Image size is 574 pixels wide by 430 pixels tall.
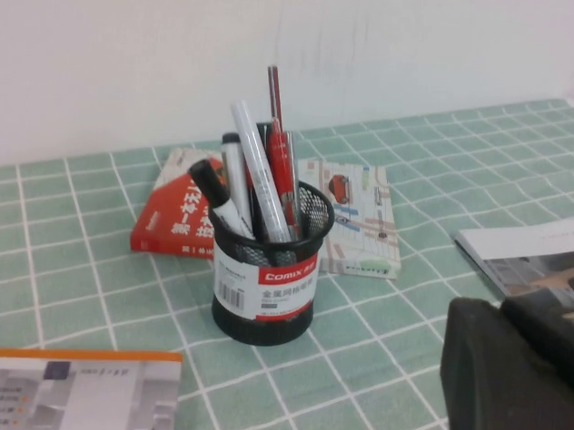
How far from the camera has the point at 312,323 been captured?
449 mm

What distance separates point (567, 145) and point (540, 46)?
0.153 metres

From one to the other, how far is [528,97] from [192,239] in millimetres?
616

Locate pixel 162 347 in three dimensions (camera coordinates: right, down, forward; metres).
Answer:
(-0.094, 0.100, 0.412)

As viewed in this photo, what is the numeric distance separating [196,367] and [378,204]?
0.887 ft

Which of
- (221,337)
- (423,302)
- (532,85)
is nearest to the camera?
(221,337)

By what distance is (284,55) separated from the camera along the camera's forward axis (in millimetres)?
654

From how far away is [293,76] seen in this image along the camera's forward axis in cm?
67.6

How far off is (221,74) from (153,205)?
193 millimetres

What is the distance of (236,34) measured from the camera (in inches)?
24.30

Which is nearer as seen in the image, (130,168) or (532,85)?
(130,168)

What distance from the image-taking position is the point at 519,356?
87mm

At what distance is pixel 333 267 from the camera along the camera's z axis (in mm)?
500

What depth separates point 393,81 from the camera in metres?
0.739

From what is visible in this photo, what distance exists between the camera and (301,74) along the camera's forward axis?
67.8 centimetres

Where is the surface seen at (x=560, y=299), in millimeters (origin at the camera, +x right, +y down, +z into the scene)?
(240, 75, 489)

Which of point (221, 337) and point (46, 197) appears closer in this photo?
point (221, 337)

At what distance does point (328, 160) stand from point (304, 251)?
12.30 inches

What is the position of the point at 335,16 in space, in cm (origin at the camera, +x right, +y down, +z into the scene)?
(5.6, -23.1, 64.9)

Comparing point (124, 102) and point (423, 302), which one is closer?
point (423, 302)

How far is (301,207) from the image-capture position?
0.424 meters

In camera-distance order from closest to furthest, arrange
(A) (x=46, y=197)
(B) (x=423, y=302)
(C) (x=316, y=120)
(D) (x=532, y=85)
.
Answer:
(B) (x=423, y=302), (A) (x=46, y=197), (C) (x=316, y=120), (D) (x=532, y=85)

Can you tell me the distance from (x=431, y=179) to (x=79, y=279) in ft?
1.349
